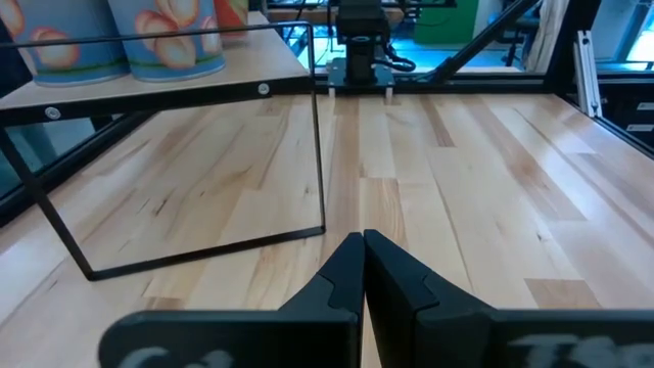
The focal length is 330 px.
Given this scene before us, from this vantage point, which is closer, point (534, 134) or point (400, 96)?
point (534, 134)

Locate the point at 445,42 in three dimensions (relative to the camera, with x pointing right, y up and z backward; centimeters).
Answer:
(122.5, 154.6, -351.3)

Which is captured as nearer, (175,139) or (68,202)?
(68,202)

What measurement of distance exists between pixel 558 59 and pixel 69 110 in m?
0.700

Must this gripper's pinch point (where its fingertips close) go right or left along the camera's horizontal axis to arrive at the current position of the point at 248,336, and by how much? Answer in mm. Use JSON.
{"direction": "left", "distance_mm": 19}

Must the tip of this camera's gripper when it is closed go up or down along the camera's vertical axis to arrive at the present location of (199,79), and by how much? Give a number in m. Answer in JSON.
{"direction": "up", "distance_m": 0.095}

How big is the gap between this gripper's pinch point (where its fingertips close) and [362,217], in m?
0.224

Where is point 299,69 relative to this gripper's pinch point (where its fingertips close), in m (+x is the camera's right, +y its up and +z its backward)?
(-0.033, 0.107, -0.136)

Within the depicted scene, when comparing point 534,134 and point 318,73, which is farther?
point 318,73

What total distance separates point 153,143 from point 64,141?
0.103 meters

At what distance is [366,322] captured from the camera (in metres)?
0.237

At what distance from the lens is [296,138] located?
0.477 m

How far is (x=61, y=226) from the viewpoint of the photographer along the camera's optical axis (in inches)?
9.59

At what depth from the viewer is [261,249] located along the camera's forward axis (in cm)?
29.9

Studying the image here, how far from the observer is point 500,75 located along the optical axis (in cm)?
63.8

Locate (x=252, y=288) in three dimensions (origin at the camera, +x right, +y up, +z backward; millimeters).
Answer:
(-62, -81, -264)

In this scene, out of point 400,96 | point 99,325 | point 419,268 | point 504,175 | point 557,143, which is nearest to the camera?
point 419,268

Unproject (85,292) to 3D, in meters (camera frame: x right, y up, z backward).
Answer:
(-0.196, -0.084, -0.262)

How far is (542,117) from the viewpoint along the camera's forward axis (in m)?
0.523

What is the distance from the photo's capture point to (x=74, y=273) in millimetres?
278

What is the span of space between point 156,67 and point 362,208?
21.9cm

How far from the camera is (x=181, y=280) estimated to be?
10.69 inches

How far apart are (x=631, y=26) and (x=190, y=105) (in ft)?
14.717

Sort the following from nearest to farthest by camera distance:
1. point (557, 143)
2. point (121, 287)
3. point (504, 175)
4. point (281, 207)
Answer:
point (121, 287)
point (281, 207)
point (504, 175)
point (557, 143)

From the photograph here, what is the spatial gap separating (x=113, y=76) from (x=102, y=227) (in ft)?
0.552

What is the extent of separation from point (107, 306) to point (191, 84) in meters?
0.180

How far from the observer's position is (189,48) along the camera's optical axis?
222mm
